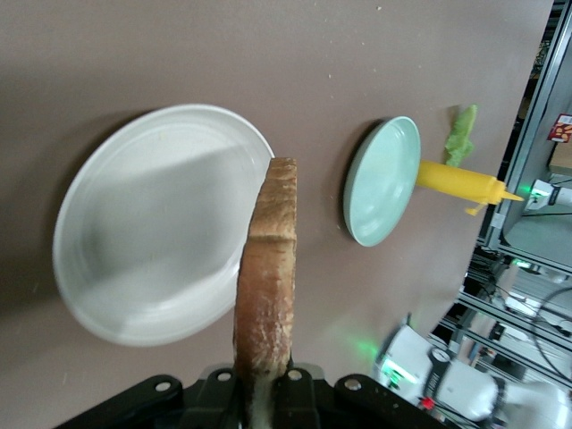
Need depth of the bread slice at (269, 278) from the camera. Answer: 12.0 cm
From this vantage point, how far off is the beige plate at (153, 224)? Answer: 26.9 cm
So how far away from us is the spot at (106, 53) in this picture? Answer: 22.2 cm
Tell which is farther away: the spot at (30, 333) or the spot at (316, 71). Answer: The spot at (316, 71)
